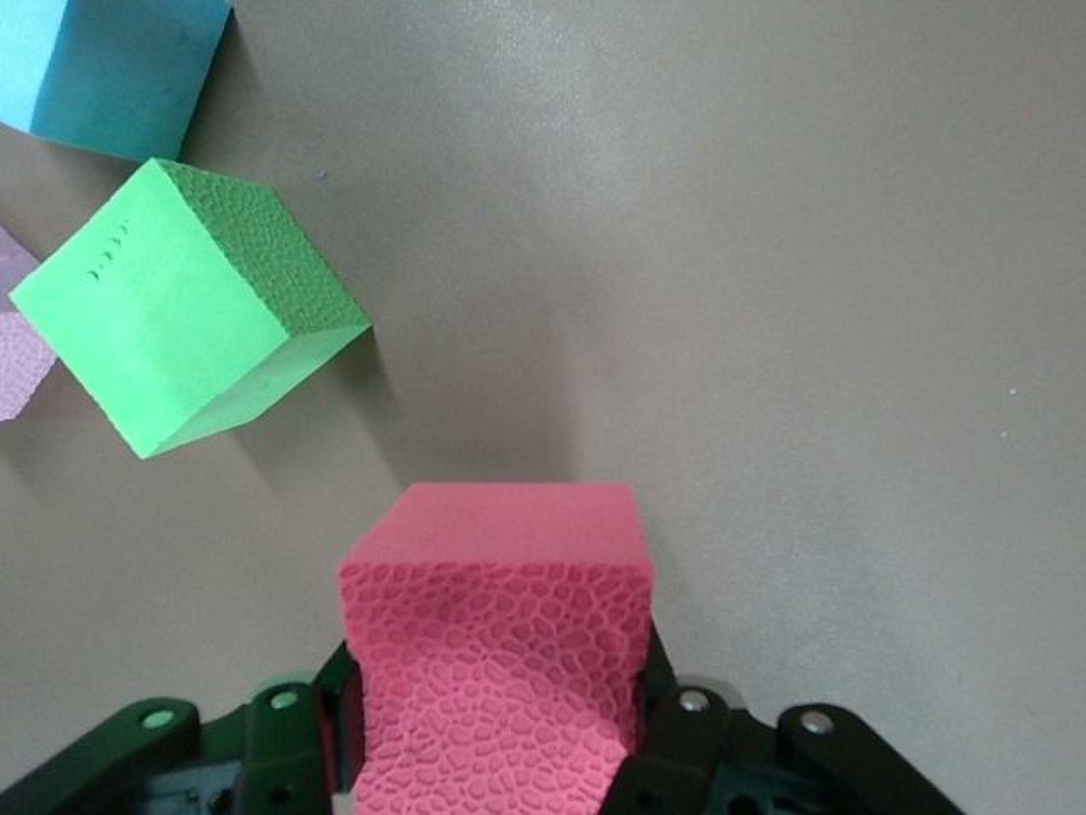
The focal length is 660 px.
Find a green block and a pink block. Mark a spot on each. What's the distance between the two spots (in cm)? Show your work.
Green block: pixel (190, 304), depth ≈ 18.3 cm
Pink block: pixel (496, 598), depth ≈ 12.6 cm
Offset in the image plane ≈ 11.2 cm
Depth offset = 18.3 - 12.6 = 5.7 cm
Distance = √(offset in the image plane² + depth offset²) = √(11.2² + 5.7²) = 12.6 cm
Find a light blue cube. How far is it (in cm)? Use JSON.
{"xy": [104, 75], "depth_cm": 18.9}
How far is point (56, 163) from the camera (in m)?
0.237
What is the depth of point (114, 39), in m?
0.186
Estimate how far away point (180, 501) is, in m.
0.259
